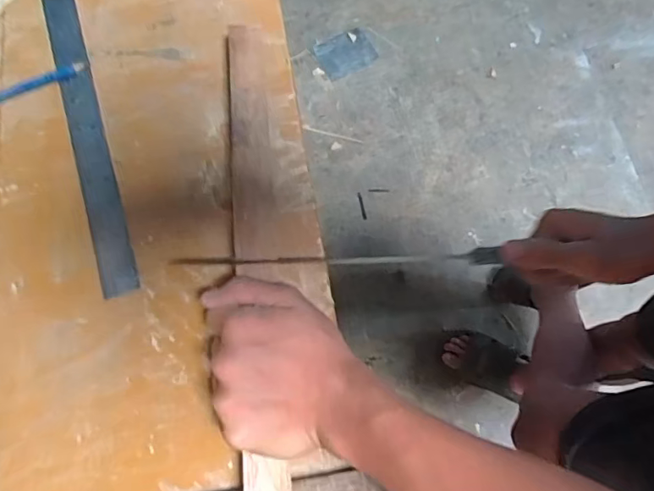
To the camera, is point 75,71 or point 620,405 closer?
point 75,71

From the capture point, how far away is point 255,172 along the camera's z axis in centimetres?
38.7

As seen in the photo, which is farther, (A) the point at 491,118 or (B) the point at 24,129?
(A) the point at 491,118

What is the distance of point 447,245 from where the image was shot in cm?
121.6

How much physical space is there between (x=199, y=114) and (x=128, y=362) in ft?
0.673

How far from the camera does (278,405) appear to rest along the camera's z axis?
0.299 metres

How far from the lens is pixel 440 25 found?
140.3cm

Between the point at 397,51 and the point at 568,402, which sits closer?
the point at 568,402

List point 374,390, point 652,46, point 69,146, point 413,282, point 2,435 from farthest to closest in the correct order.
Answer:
1. point 652,46
2. point 413,282
3. point 69,146
4. point 2,435
5. point 374,390

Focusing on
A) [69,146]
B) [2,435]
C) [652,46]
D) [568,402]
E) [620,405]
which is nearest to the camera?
[2,435]

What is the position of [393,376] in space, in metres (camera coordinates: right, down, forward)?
(0.153, 0.298, 1.118)

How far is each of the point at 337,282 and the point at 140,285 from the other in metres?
0.807

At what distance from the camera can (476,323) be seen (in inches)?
45.66

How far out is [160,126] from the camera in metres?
0.409

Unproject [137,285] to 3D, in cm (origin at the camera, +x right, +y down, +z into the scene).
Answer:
(-14.3, 3.0, 37.2)

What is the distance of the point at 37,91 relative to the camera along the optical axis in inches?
16.52

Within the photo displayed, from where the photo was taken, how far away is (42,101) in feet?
1.372

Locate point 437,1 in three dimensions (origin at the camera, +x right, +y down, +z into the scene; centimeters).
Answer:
(32.8, -72.3, 142.8)

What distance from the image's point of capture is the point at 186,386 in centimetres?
35.1

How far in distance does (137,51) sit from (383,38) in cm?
109.2

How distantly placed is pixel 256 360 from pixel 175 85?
0.832ft

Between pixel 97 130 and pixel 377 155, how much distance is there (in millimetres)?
931

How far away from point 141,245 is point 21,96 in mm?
177
